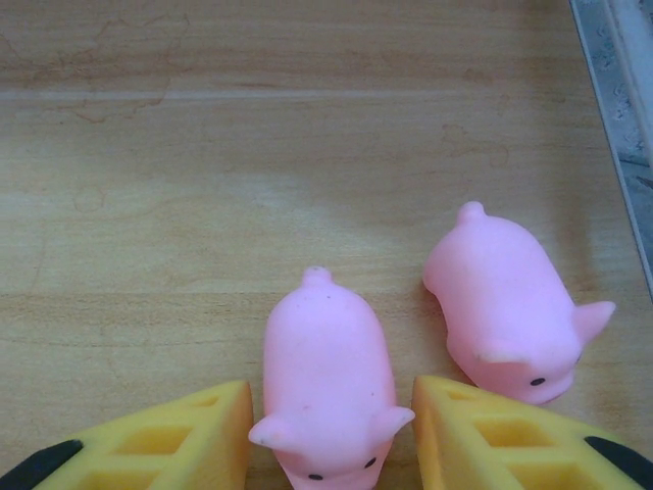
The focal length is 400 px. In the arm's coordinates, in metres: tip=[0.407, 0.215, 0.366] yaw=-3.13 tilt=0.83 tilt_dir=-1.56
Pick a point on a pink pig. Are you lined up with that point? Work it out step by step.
Pink pig: at (327, 347)
Going straight down, the gripper lands at: (332, 396)
Error right in the image ≈ -0.001 m
Error up in the image ≈ 0.008 m
Image right, in the arm's axes = (cos(yaw), sin(yaw)) = (cos(-3.13), sin(-3.13)) = (-1.000, -0.012)
Image up, in the arm's axes = (-sin(yaw), cos(yaw)) = (0.012, -1.000)
Move = error right · image right + error up · image up = -0.001 · (-1.000, -0.012) + 0.008 · (0.012, -1.000) = (0.001, -0.008) m
Target = tip + move = (0.407, 0.215) + (0.001, -0.008) = (0.408, 0.207) m
Distance to move = √(0.001² + (-0.008)²) = 0.008 m
Lined up (within 0.02 m)? 0.008 < 0.02, so yes
